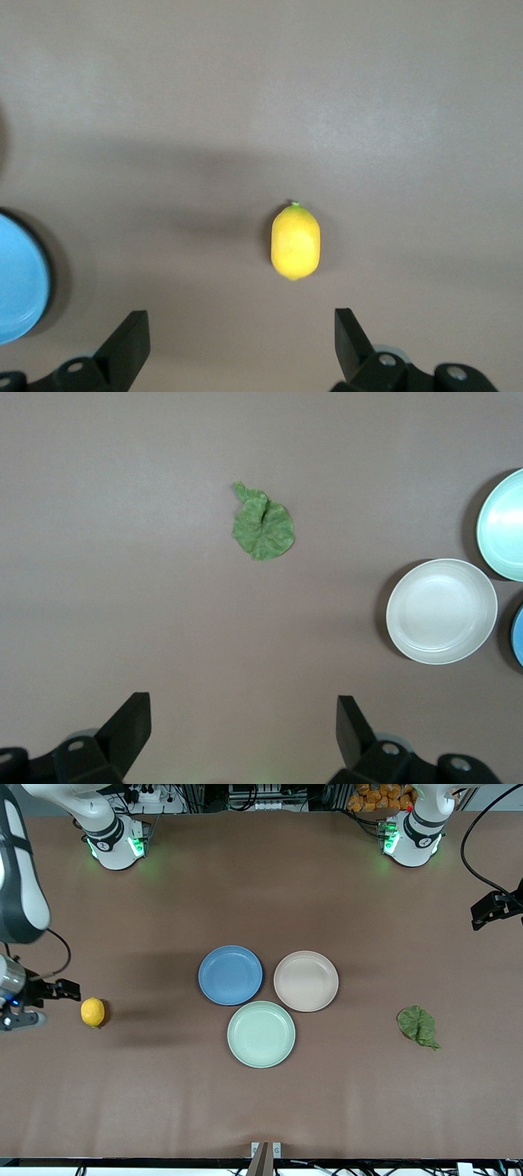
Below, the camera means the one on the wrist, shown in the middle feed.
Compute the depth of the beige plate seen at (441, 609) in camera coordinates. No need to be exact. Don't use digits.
five hundred eighty-five millimetres
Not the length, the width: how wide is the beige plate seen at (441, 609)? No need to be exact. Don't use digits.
one hundred ninety-nine millimetres
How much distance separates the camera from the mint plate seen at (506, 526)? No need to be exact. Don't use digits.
five hundred fifty-one millimetres
